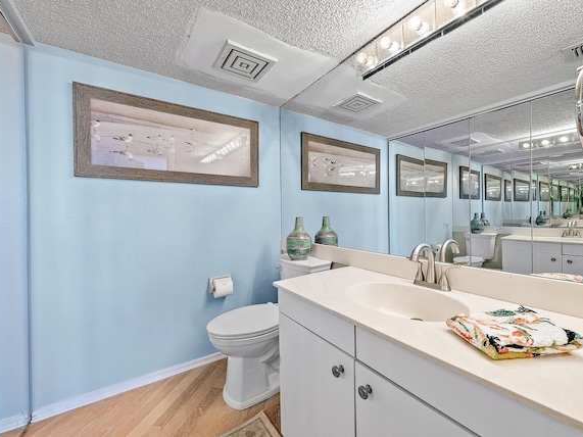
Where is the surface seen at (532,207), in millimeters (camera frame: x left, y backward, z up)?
(-896, -862, 40)

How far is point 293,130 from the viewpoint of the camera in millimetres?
2105

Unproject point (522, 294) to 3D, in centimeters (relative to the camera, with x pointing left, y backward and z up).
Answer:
(-82, -83, -27)

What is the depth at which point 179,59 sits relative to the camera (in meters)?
1.58

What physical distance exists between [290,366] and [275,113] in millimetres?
1936

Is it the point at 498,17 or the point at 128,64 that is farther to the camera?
the point at 128,64

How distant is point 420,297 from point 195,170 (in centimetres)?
165

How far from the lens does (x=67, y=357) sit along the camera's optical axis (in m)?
1.51

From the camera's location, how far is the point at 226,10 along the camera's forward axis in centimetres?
121

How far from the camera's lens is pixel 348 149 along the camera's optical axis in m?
1.76

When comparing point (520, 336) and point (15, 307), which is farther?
point (15, 307)

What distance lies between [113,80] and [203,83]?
54cm

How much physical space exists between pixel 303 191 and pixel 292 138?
478 millimetres

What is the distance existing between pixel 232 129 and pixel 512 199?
184 cm

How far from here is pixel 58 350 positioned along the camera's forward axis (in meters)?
1.49

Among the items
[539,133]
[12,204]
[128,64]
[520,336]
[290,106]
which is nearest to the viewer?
[520,336]

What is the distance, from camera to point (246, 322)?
156cm

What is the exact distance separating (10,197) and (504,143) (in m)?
2.37

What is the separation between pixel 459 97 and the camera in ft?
3.45

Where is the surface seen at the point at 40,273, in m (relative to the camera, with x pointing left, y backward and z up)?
(1.40, -1.45, -0.30)

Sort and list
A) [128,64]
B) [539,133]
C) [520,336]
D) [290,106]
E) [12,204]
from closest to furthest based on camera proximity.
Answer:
[520,336] < [539,133] < [12,204] < [128,64] < [290,106]

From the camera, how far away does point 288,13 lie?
1203 mm

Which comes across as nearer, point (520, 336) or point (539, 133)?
point (520, 336)
